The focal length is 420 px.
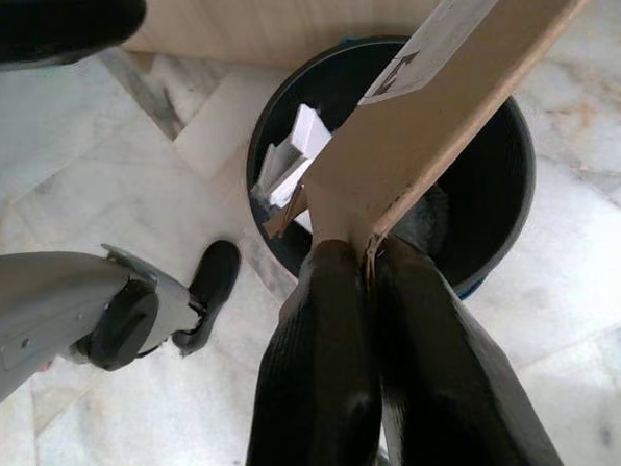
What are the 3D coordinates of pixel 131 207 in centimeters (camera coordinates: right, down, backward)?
(-33.2, -4.6, -77.3)

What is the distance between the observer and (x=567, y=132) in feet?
2.222

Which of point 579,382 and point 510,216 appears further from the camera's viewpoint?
point 579,382

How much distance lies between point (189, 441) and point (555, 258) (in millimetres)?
669

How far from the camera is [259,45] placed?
1.955 ft

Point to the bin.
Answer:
[498, 200]

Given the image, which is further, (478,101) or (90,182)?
(90,182)

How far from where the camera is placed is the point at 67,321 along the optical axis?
0.995ft

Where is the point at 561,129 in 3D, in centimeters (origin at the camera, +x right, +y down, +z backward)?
(40.4, -16.6, -67.9)

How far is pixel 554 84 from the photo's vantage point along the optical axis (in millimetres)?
685

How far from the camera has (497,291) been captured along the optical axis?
2.205ft

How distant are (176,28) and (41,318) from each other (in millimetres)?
475

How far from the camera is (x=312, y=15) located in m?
0.487

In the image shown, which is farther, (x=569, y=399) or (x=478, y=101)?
(x=569, y=399)

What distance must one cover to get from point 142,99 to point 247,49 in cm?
28.9

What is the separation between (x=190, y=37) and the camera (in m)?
0.614

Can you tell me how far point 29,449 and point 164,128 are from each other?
0.625 m

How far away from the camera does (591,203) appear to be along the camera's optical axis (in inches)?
26.19
